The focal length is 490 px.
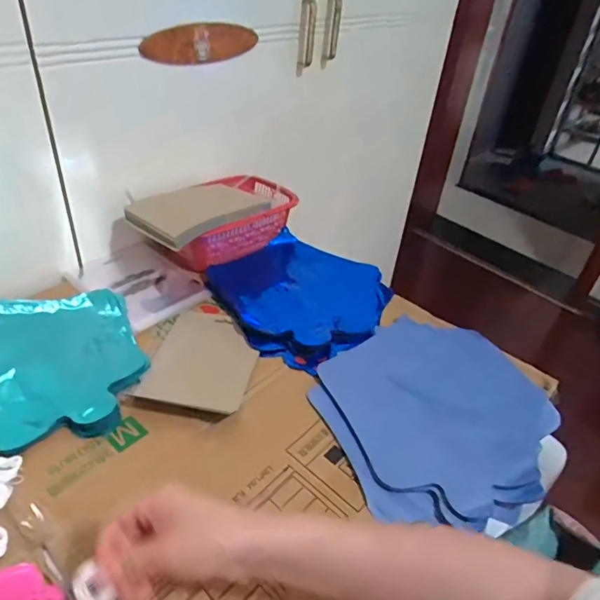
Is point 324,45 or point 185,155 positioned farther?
point 185,155

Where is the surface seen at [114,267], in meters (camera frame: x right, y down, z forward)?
(-0.283, -0.050, 0.751)

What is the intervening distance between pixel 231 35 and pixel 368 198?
561 millimetres

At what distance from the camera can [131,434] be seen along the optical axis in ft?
1.60

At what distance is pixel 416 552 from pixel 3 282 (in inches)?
23.85

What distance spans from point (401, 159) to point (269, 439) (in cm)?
76.8

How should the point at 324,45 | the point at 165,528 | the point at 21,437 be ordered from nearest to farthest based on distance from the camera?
the point at 165,528
the point at 21,437
the point at 324,45

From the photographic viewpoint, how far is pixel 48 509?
1.375 feet

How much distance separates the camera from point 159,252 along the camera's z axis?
738mm

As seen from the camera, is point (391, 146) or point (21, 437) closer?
point (21, 437)

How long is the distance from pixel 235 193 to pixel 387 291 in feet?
0.93

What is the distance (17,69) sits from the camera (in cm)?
57.0

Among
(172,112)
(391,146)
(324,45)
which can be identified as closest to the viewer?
(324,45)

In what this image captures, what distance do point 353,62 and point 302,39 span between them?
0.821 feet

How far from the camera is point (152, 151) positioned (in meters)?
1.16

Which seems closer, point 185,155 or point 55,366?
point 55,366

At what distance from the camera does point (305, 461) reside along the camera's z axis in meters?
0.48

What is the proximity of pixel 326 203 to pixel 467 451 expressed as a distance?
0.87 meters

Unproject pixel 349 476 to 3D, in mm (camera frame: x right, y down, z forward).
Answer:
(48, 170, 474)

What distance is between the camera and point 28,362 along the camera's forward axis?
21.33 inches

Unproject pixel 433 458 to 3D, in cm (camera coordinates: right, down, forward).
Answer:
(14.5, 17.3, 53.6)

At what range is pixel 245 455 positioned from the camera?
1.580 feet

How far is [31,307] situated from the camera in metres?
0.63
